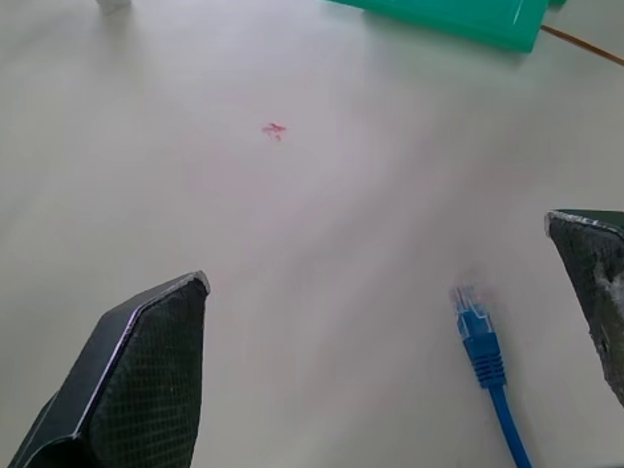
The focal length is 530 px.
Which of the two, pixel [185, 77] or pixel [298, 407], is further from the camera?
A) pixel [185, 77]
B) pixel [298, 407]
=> A
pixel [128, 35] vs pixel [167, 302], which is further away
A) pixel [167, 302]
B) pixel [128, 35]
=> B
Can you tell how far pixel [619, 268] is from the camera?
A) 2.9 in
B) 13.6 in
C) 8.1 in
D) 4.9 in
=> A
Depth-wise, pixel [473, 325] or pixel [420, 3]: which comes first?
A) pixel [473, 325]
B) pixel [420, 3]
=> A
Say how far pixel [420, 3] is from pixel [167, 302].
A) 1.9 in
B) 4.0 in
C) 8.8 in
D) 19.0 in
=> C
